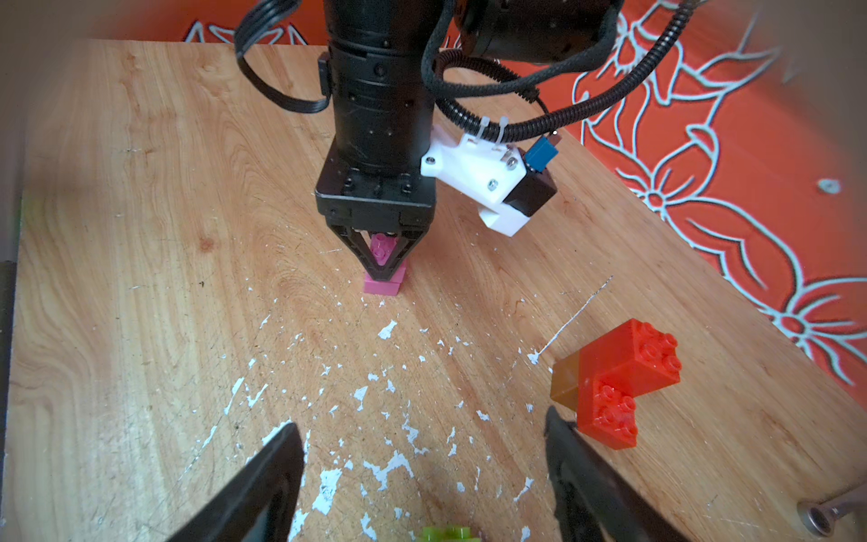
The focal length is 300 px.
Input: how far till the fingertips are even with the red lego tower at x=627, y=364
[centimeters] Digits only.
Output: 9.2
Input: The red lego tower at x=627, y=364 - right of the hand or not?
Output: yep
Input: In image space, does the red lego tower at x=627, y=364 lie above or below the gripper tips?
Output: above
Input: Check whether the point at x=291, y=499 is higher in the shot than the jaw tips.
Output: nope
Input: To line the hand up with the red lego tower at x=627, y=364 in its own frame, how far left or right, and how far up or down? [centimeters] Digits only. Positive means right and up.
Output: 13.5, -5.8
